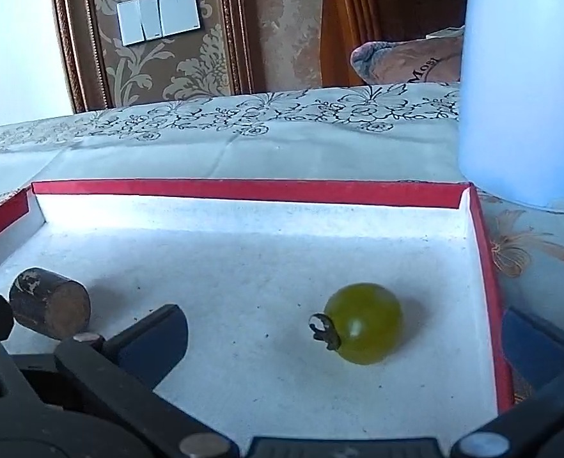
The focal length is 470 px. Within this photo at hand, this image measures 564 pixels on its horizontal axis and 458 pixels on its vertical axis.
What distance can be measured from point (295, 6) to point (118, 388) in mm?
1188

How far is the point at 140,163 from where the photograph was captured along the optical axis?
0.43 m

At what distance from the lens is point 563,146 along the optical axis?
0.850 ft

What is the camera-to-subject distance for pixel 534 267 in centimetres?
22.8

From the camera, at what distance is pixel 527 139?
0.888 feet

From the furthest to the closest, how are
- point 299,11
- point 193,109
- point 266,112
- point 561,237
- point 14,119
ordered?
point 299,11
point 14,119
point 193,109
point 266,112
point 561,237

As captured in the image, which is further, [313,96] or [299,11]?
[299,11]

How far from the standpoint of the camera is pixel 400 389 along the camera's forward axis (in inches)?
7.08

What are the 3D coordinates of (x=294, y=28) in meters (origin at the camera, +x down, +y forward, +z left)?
(-0.504, 1.132, -0.023)

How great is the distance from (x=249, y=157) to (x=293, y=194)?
0.14 metres

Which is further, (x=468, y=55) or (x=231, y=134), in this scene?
(x=231, y=134)

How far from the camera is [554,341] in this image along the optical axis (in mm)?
91

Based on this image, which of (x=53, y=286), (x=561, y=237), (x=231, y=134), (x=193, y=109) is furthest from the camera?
(x=193, y=109)

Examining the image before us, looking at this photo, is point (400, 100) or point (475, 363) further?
point (400, 100)

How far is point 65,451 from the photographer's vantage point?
55 mm

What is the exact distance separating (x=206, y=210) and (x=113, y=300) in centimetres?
8.2

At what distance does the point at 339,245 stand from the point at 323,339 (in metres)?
0.09

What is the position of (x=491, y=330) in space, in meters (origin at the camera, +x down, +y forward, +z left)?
(0.040, 0.168, -0.079)

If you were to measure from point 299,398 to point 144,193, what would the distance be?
0.18 meters

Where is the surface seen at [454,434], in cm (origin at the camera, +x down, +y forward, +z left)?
(7.7, 15.7, -6.1)

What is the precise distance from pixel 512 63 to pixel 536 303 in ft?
0.50

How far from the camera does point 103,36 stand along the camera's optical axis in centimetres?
85.2

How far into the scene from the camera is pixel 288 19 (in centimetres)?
111.3
